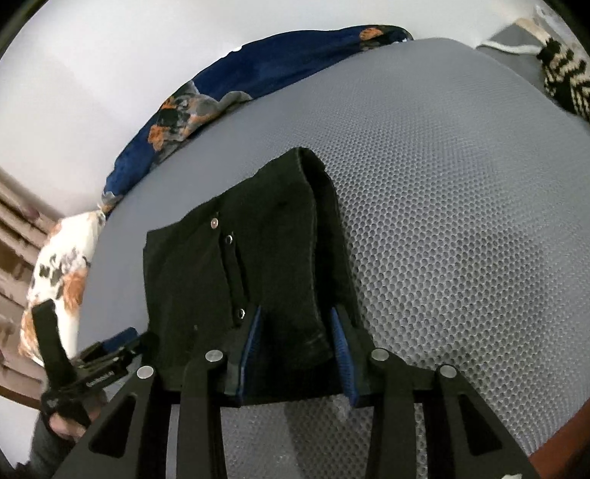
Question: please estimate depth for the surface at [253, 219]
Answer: 19.2 centimeters

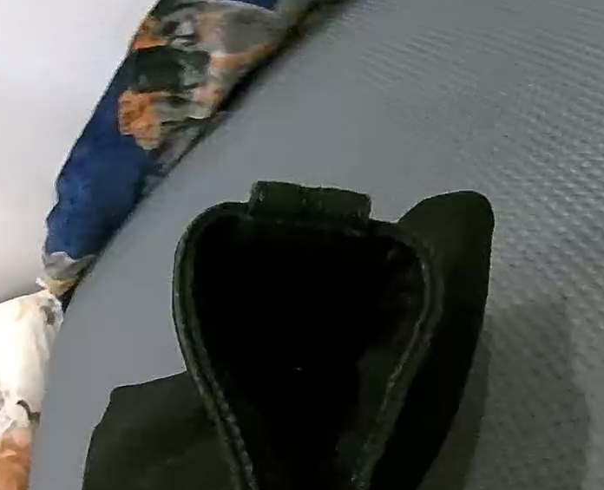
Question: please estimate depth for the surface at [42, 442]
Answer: 65.8 centimeters

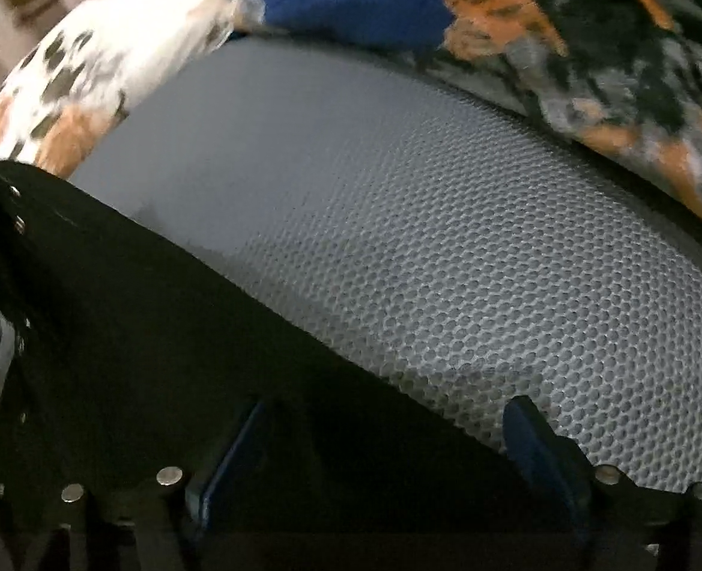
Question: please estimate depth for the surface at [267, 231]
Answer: 21.1 centimeters

